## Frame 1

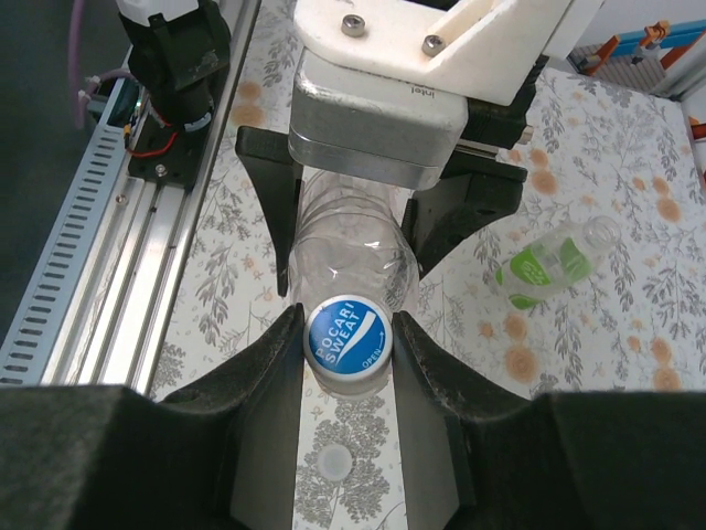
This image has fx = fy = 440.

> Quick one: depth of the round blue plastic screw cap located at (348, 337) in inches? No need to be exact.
5
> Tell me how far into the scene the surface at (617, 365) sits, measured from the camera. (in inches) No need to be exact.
20
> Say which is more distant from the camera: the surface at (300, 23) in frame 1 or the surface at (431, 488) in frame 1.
surface at (300, 23) in frame 1
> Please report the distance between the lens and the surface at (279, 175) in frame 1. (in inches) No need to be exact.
7
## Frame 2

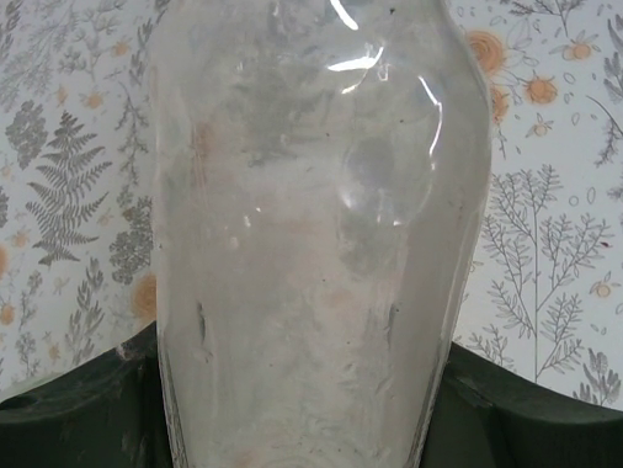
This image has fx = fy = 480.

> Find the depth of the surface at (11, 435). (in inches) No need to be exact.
2
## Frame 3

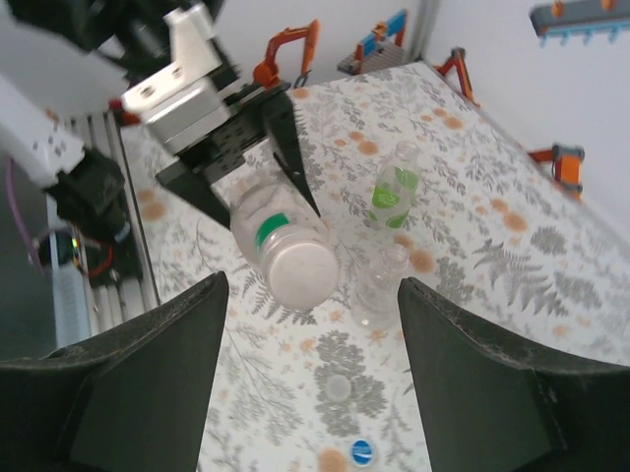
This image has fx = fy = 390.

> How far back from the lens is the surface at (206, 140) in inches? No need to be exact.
11
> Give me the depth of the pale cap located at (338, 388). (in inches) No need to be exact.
19
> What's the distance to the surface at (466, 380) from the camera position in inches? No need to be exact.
3
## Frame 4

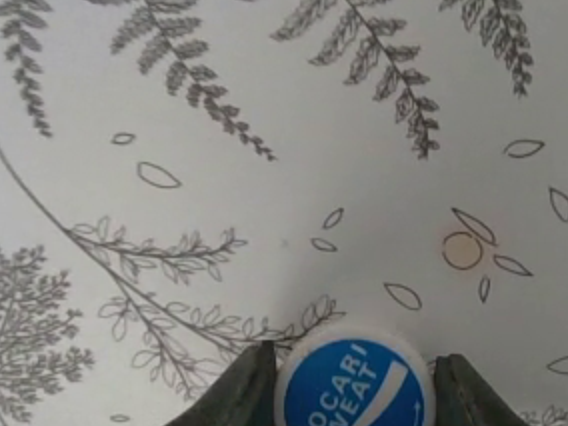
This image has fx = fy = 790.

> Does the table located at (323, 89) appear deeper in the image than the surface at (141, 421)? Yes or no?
No.
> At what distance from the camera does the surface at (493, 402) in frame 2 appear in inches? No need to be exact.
3
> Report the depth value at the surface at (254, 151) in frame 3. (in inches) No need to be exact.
29
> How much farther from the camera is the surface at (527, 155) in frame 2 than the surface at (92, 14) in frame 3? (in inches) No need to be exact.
3
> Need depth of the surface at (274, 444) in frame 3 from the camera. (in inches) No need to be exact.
18
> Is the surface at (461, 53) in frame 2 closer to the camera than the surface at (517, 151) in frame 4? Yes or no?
No.
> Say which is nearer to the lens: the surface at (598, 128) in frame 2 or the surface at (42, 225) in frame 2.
surface at (598, 128) in frame 2
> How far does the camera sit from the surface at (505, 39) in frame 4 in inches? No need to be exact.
5
